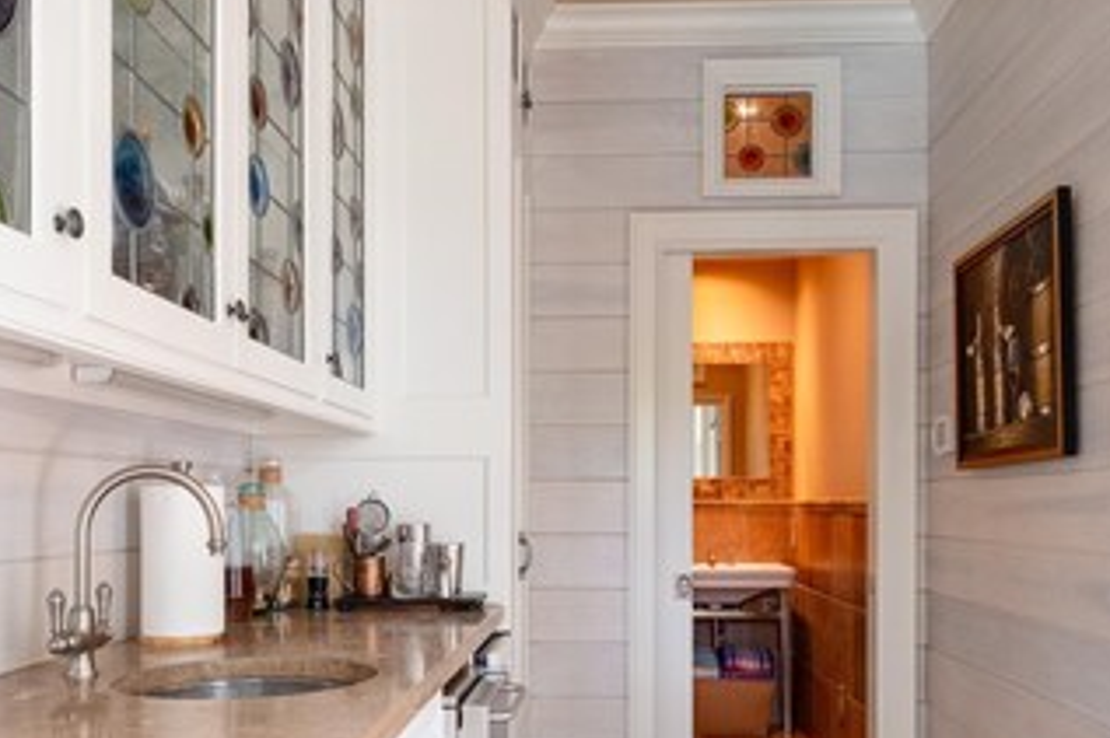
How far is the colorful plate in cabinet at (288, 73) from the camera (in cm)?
178.1
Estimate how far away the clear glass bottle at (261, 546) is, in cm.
221.1
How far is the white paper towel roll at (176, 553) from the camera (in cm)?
171.4
